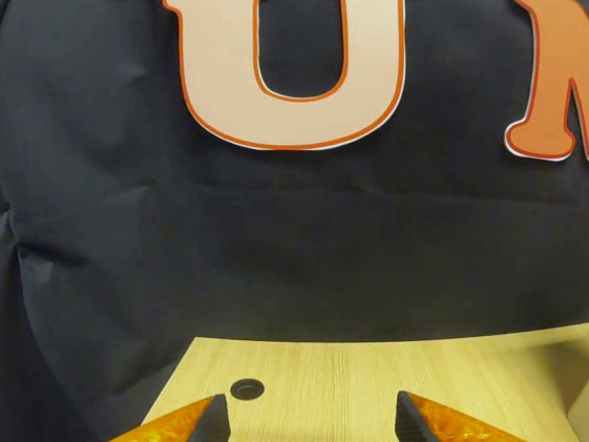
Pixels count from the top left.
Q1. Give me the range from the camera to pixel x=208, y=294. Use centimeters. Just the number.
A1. 56.9

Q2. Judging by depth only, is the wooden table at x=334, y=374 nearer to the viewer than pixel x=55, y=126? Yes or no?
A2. No.

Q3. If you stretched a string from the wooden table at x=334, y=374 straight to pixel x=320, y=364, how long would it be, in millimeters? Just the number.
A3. 35

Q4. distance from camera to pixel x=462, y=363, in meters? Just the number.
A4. 0.493

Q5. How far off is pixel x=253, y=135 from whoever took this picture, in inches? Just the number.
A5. 17.3

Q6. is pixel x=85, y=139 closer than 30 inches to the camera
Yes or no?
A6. Yes.

